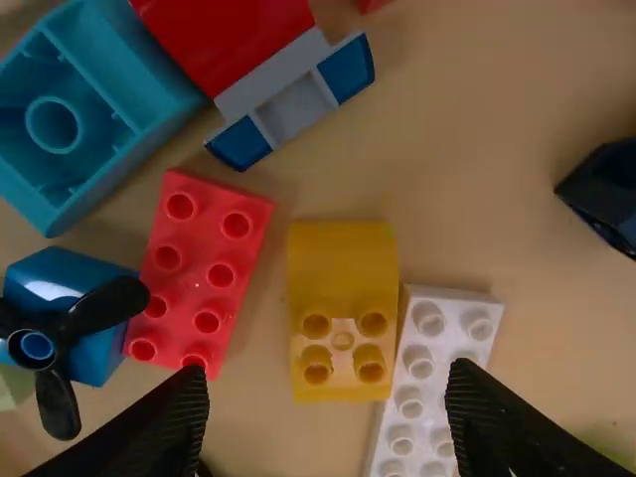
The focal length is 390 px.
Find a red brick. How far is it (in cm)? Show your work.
Pixel: (199, 267)
Opposite edges: (144, 261), (244, 293)
Size in the image = √((244 - 144)² + (293 - 261)²) = 105 px
True size ≈ 3.2 cm
Distance = focal length · true size / size in the image = 390 · 3.2 / 105 = 11.9 cm
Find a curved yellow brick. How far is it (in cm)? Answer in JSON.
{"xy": [343, 308], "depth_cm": 11.3}
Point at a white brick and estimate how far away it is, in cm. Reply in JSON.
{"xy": [432, 368], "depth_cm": 12.9}
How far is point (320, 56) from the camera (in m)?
0.098
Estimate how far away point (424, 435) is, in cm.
14.0
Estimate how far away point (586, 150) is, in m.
0.123
